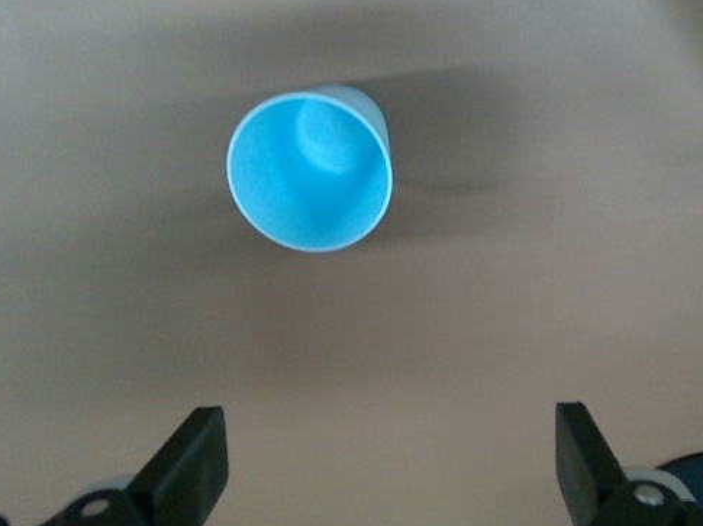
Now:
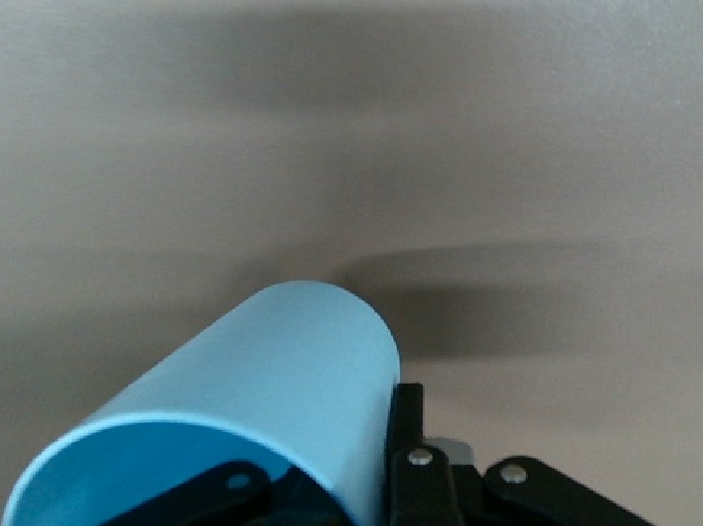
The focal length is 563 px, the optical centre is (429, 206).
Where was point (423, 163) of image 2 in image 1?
[391, 42]
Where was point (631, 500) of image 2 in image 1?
[543, 255]
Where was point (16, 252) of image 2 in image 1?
[148, 125]
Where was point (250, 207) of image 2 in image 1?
[290, 81]
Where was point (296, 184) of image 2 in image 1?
[316, 63]
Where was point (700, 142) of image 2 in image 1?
[550, 14]
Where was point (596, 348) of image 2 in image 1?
[507, 151]
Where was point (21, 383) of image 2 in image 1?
[153, 215]
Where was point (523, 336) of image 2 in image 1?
[462, 148]
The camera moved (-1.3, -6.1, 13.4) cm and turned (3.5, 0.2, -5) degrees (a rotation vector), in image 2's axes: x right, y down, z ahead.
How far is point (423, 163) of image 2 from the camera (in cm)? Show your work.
Same point in image 1: (391, 42)
Lens distortion: small
Without the rotation = (391, 42) rotated by (-3.5, -0.2, 5) degrees = (402, 76)
Disparity in y = 76 − 163 = -87 px
Pixels from centre = 76 − 206 = -130 px
Depth = (focal length × move down − pixels from centre × move ahead) / disparity = (563 × (-6.1) − (-130) × 13.4) / (-87) = (-3434.3 − (-1742)) / (-87) = -1692.3 / (-87) = 19.5 cm
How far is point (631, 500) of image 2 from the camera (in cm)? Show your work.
Same point in image 1: (543, 255)
Lens distortion: small
Without the rotation = (543, 255) rotated by (-3.5, -0.2, 5) degrees = (536, 300)
Disparity in y = 300 − 500 = -200 px
Pixels from centre = 300 − 206 = 94 px
Depth = (focal length × move down − pixels from centre × move ahead) / disparity = (563 × (-6.1) − 94 × 13.4) / (-200) = (-3434.3 − 1259.6) / (-200) = -4693.9 / (-200) = 23.5 cm
